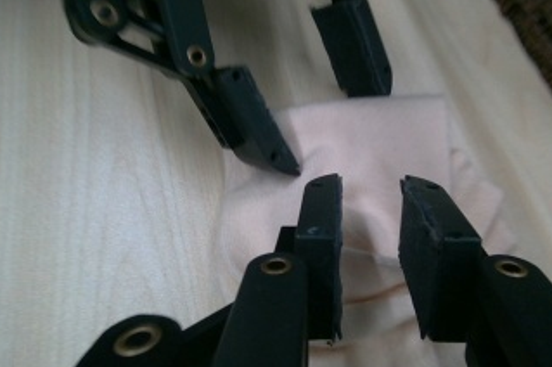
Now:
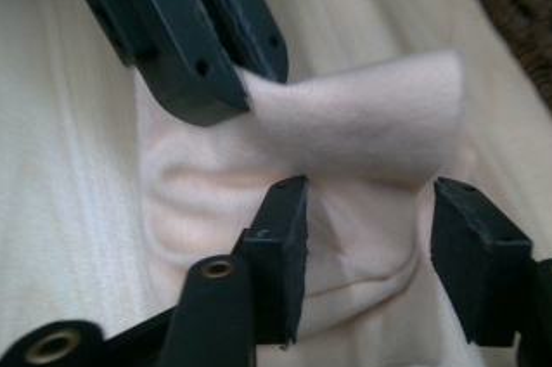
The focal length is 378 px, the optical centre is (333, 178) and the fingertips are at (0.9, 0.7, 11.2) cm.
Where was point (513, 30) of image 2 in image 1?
[544, 56]
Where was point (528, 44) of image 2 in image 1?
out of view
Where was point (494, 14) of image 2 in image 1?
[527, 41]
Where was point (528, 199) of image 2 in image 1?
out of view
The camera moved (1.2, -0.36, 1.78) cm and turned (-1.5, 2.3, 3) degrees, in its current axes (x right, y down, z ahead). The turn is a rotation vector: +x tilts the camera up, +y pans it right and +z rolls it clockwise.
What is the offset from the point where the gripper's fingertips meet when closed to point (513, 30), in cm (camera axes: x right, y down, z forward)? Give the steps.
Match in image 1: (544, 56)
Lens distortion: small
Corrected for the turn = (544, 56) rotated by (1.5, -2.3, -3) degrees = (520, 37)
Disparity in x = 520 - 513 = 7 px, too small to triangulate
Depth by eye: about 15.9 cm
Right of the camera = (x - centre x) * depth / focal length = (513 - 333) * 15.9 / 378 = 7.6 cm
Down from the camera = (y - centre y) * depth / focal length = (30 - 178) * 15.9 / 378 = -6.2 cm
Offset = (right, down, depth) - fingertips = (7.6, -6.2, 15.9) - (0.9, 0.7, 11.2) = (6.7, -6.9, 4.7) cm
Is that point where the fingertips would close? no
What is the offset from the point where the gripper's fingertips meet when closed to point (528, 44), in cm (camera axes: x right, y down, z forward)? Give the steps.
Match in image 1: out of view, so can't triangulate
Depth by eye: about 15.4 cm
Right of the camera = (x - centre x) * depth / focal length = (528 - 333) * 15.4 / 378 = 7.9 cm
Down from the camera = (y - centre y) * depth / focal length = (44 - 178) * 15.4 / 378 = -5.5 cm
Offset = (right, down, depth) - fingertips = (7.9, -5.5, 15.4) - (0.9, 0.7, 11.2) = (7.0, -6.2, 4.2) cm
Is that point where the fingertips would close? no
